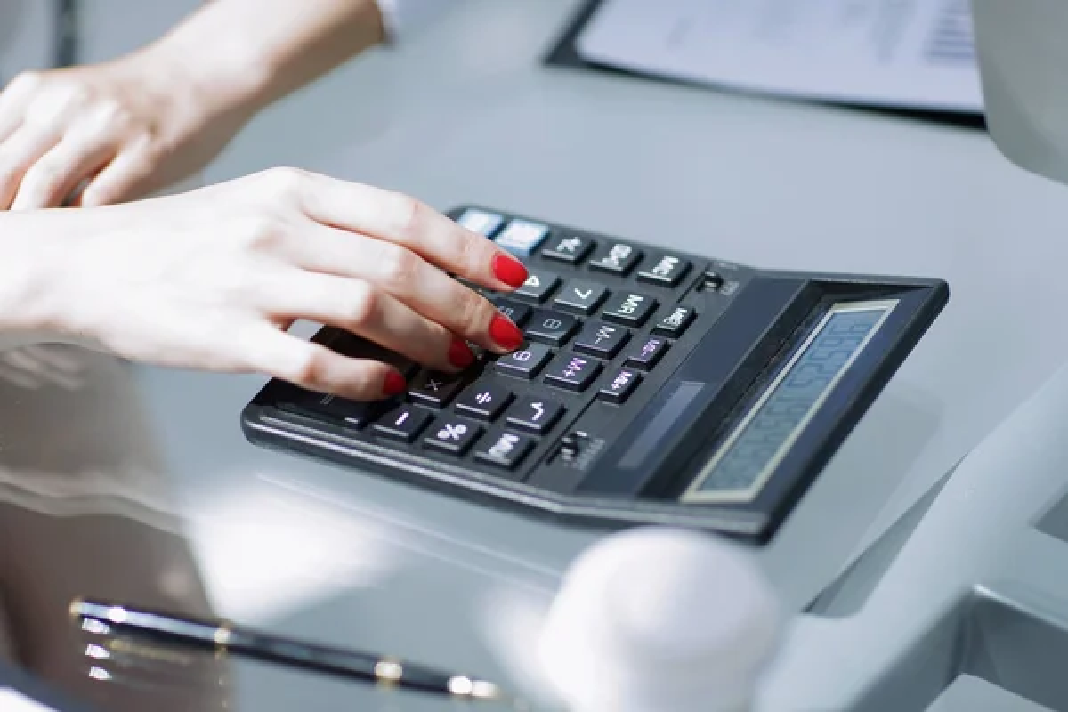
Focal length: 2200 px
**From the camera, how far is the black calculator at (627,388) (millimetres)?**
I'd say 753 mm.

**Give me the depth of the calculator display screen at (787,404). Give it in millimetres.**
I'd estimate 739 mm.

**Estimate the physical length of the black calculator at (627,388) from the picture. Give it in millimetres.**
around 229 mm

